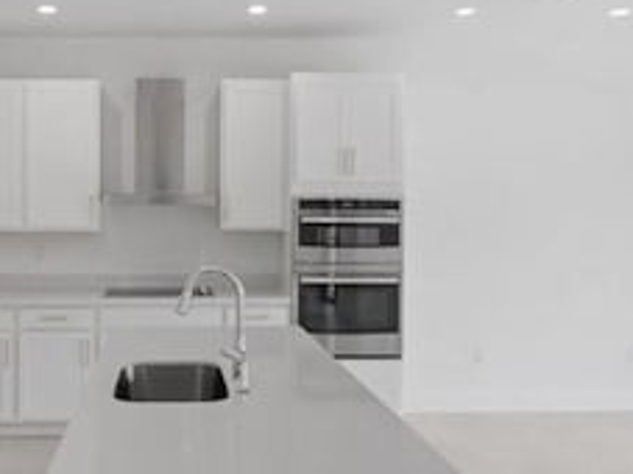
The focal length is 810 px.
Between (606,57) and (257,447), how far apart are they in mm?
5296

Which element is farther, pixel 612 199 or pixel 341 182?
pixel 612 199

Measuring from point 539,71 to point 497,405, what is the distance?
2.46 metres

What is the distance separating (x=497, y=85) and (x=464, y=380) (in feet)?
7.12

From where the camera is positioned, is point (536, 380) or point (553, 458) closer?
point (553, 458)

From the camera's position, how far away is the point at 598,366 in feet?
20.9

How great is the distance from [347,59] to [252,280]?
1.71 metres

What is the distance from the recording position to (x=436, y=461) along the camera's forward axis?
1.87 m

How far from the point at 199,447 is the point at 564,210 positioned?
196 inches

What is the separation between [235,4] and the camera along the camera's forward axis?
4796 millimetres

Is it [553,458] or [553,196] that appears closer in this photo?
[553,458]

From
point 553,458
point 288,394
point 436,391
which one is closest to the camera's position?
point 288,394

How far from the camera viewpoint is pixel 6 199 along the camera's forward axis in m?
5.13

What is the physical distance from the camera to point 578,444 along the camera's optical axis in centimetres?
547

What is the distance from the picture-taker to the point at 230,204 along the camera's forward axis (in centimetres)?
542

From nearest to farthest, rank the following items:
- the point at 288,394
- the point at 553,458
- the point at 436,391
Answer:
the point at 288,394 < the point at 553,458 < the point at 436,391

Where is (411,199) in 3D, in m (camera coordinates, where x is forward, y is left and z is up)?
(6.14, -0.65, 0.27)

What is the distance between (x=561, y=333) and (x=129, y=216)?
3.27m

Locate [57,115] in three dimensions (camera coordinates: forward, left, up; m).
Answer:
(5.18, 1.73, 0.81)

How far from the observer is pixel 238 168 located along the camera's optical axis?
542 cm

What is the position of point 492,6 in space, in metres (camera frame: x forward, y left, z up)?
(5.18, -1.02, 1.39)

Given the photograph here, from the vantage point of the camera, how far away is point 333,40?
590cm

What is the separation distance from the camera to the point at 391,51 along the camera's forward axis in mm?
6002
